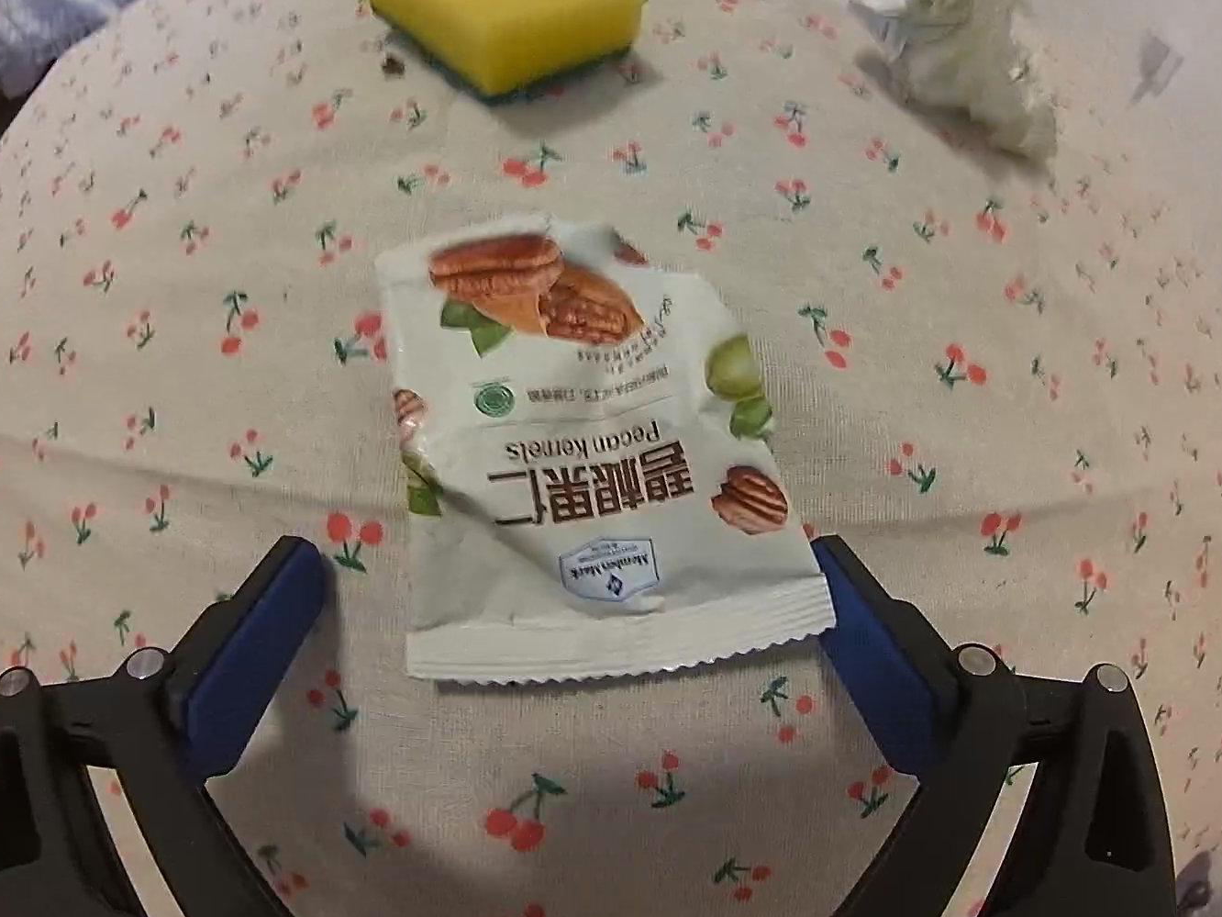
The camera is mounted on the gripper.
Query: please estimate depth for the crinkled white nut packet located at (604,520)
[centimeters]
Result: I'd estimate 9.8 cm.
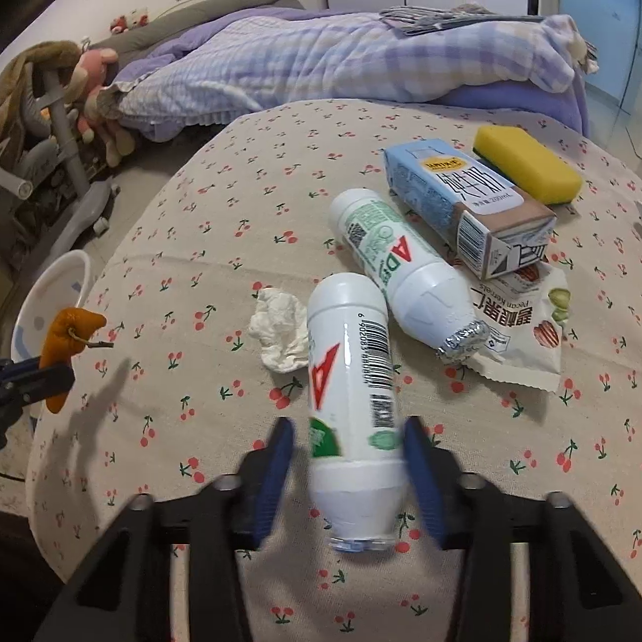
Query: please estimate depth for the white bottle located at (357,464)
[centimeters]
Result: I'd estimate 9.8 cm.
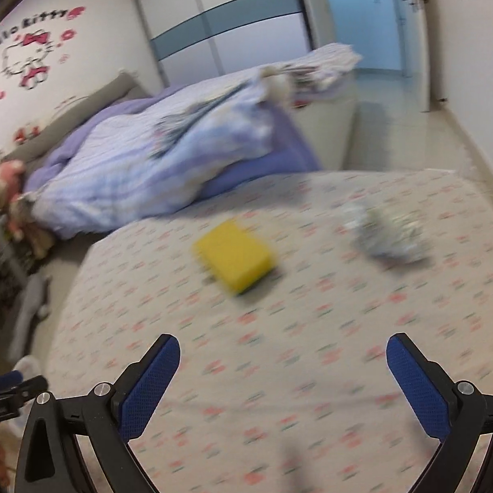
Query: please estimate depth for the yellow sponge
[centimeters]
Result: I'd estimate 25.5 cm.
